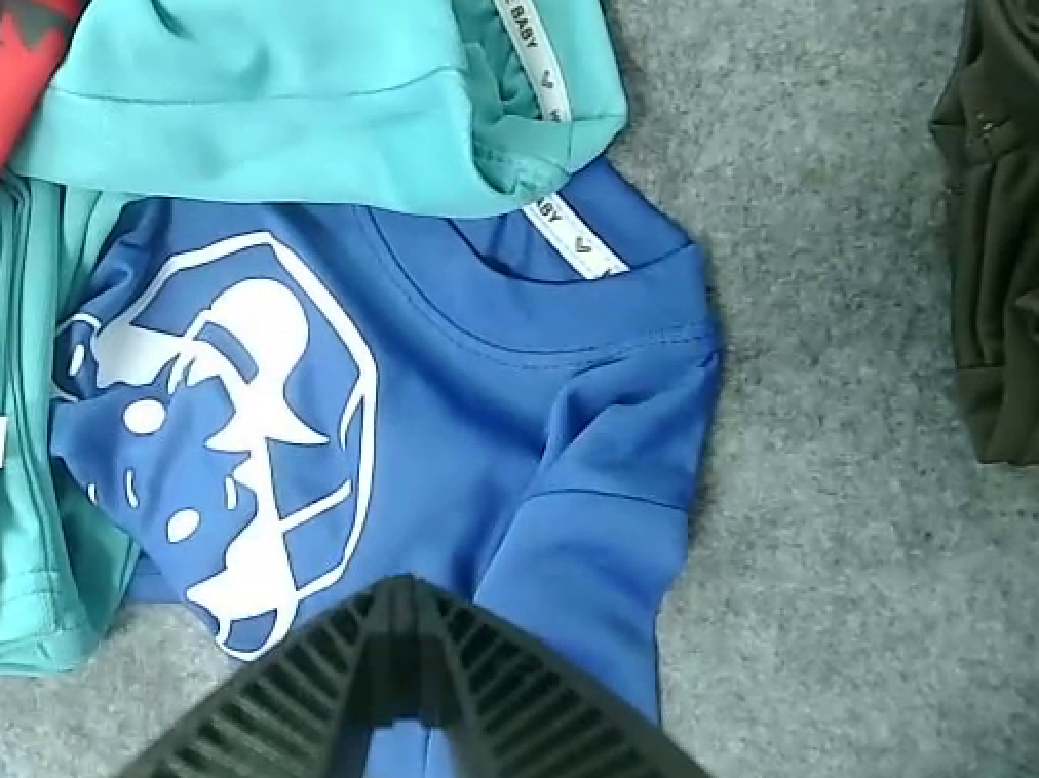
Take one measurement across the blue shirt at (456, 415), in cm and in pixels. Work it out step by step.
Physical size ≈ 18.5 cm
Edge pixels: (57, 357), (701, 451)
Size in the image = √((701 − 57)² + (451 − 357)²) = 651 px
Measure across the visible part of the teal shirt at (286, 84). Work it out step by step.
Physical size ≈ 15.0 cm
Edge pixels: (52, 84), (619, 84)
Size in the image = 619 − 52 = 567 px
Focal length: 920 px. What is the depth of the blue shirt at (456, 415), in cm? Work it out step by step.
Depth = focal length × physical size ÷ size in the image = 920 × 18.5 ÷ 651 = 26.1 cm
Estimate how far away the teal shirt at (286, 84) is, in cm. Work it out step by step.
Depth = focal length × physical size ÷ size in the image = 920 × 15.0 ÷ 567 = 24.3 cm
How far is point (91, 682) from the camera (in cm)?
30.5
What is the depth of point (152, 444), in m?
0.272
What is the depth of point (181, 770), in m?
0.091
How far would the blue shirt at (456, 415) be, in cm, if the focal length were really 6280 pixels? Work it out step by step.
Depth = focal length × physical size ÷ size in the image = 6280 × 18.5 ÷ 651 = 178.5 cm
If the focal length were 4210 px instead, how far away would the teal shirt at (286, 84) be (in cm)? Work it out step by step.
Depth = focal length × physical size ÷ size in the image = 4210 × 15.0 ÷ 567 = 111.4 cm
